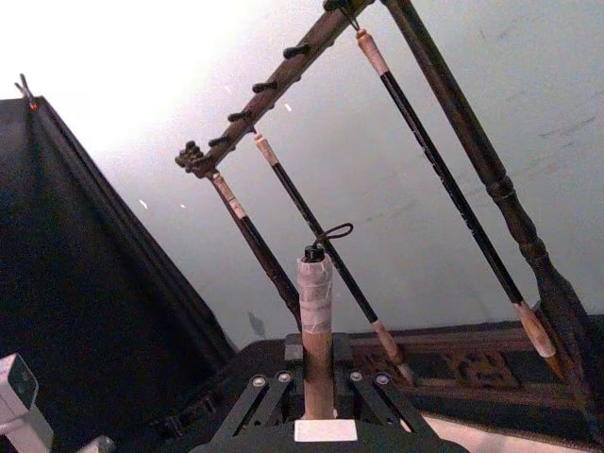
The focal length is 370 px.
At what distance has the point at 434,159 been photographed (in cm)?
21.0

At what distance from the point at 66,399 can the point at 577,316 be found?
96.9 cm

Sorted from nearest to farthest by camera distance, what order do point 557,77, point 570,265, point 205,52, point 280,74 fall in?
point 280,74 → point 557,77 → point 570,265 → point 205,52

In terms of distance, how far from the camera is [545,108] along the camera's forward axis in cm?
31.7

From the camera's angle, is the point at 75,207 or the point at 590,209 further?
the point at 75,207

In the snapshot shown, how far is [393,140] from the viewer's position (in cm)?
42.4

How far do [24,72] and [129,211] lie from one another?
1.601 ft

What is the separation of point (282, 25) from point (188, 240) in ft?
1.96

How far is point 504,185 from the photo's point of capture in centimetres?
20.2

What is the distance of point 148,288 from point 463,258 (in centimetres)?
84.6

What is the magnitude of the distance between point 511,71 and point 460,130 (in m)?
0.17

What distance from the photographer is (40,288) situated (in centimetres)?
86.7

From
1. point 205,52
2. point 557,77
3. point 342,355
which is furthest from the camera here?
point 205,52

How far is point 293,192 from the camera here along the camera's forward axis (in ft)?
1.00

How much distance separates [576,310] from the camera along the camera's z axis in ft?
0.69

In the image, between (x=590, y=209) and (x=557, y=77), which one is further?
(x=590, y=209)

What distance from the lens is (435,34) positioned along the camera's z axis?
0.34 metres

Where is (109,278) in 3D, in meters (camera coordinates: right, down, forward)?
(-0.498, 0.136, 0.965)

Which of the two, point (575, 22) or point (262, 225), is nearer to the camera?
point (575, 22)

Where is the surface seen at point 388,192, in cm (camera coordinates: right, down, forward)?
(11.1, -4.4, 46.5)

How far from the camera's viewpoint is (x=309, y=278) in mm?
139

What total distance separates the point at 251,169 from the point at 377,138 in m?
0.25

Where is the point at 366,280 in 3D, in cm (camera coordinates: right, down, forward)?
(10.3, 8.3, 57.1)
